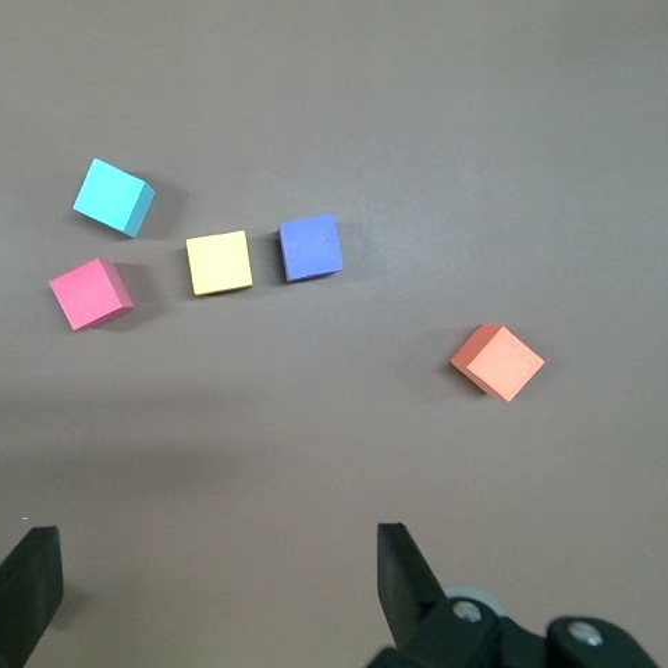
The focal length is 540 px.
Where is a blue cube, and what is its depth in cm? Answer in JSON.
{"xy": [116, 198], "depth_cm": 57.2}
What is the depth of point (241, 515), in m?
0.650
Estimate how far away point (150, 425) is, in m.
0.644
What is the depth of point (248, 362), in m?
0.638
